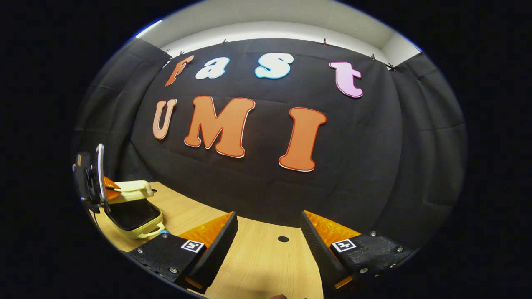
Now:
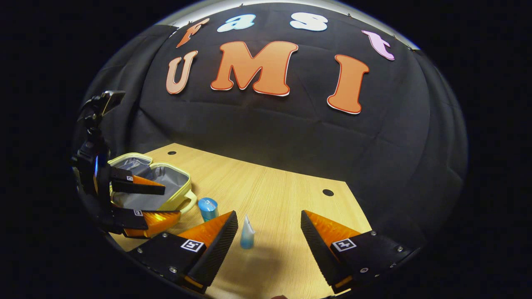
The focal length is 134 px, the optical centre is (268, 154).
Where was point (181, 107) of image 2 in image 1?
[163, 153]
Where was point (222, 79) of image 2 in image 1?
[193, 136]
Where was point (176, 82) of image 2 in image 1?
[160, 127]
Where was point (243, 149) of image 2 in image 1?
[210, 198]
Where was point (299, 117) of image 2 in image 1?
[253, 175]
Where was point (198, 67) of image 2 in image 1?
[176, 117]
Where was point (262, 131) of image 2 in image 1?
[224, 185]
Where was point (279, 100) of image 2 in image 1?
[237, 160]
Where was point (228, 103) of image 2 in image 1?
[197, 159]
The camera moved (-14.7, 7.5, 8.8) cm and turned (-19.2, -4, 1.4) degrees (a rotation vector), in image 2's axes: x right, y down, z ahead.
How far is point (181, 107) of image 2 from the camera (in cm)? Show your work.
Same point in image 1: (163, 153)
Lens distortion: too large to triangulate
Depth by eye ≈ 57.5 cm
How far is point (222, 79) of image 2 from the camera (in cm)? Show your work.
Same point in image 1: (193, 136)
Lens distortion: too large to triangulate
Depth by eye ≈ 47.5 cm
